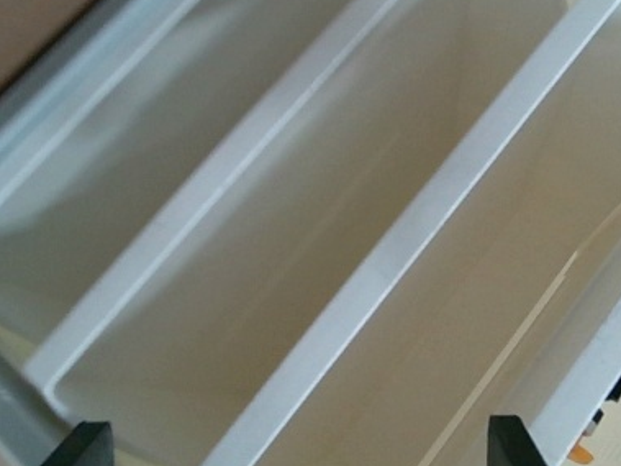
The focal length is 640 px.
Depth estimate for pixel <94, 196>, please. 0.273 metres.
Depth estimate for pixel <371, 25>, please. 0.225 metres.
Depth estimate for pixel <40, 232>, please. 0.262 metres.
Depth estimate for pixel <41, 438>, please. 0.207 metres.
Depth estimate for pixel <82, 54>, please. 0.237 metres.
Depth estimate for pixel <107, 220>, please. 0.291 metres.
